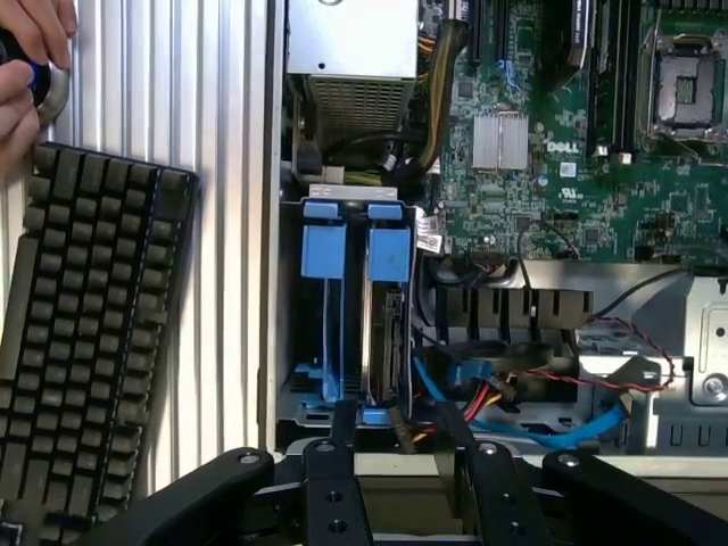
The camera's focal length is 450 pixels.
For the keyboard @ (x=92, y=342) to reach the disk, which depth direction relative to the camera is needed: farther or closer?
Closer.

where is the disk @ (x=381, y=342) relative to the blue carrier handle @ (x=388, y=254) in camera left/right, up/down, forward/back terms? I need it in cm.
Left: 0.3 cm, down: 4.6 cm, forward: 0.8 cm.

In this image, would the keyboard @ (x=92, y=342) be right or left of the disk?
Left.

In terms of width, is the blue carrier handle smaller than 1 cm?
No.

